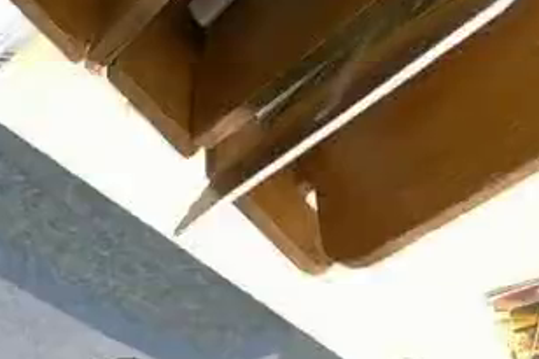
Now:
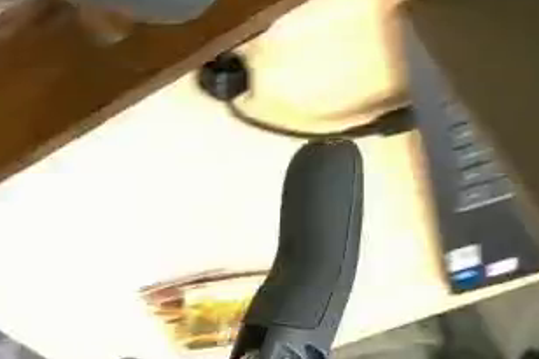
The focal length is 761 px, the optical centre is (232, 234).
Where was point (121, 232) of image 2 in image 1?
[481, 226]
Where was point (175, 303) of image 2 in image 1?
[531, 308]
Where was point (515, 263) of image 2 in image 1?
out of view
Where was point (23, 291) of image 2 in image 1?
[358, 301]
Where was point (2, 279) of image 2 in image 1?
[339, 288]
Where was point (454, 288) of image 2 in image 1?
out of view
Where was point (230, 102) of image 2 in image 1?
out of view
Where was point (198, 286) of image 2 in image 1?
out of view
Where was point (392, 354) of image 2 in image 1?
out of view
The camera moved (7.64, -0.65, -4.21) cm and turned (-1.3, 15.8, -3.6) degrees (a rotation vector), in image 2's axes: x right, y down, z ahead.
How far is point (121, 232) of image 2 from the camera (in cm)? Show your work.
In image 1: (481, 226)
Lens distortion: small
Without the rotation = (481, 226) rotated by (1.3, -15.8, 3.6) degrees = (264, 218)
Disparity in x = 264 - 121 = 143 px
Pixels from centre = 264 - 232 = 32 px
Depth = (focal length * move right - pixels from centre * move ahead) / disparity = (761 * 7.64 - 32 * (-4.21)) / 143 = (5814.04 - (-134.72)) / 143 = 5948.76 / 143 = 41.6 cm
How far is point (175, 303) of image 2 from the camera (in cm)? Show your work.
In image 1: (531, 308)
Lens distortion: small
Without the rotation = (531, 308) rotated by (1.3, -15.8, 3.6) degrees = (303, 297)
Disparity in x = 303 - 175 = 128 px
Pixels from centre = 303 - 232 = 71 px
Depth = (focal length * move right - pixels from centre * move ahead) / disparity = (761 * 7.64 - 71 * (-4.21)) / 128 = (5814.04 - (-298.91)) / 128 = 6112.95 / 128 = 47.8 cm
